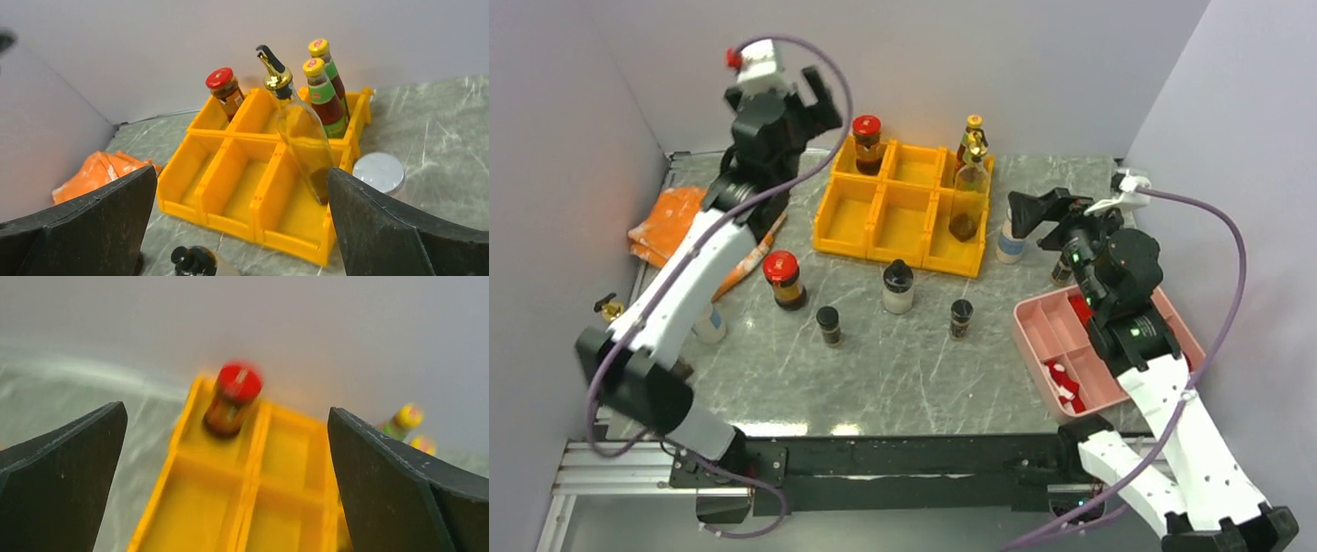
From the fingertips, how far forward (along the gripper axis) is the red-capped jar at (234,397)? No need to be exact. That'd be 21 cm.
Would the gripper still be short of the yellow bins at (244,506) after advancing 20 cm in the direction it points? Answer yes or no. No
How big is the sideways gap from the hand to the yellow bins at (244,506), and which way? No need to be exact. Best guess: 1 cm right.
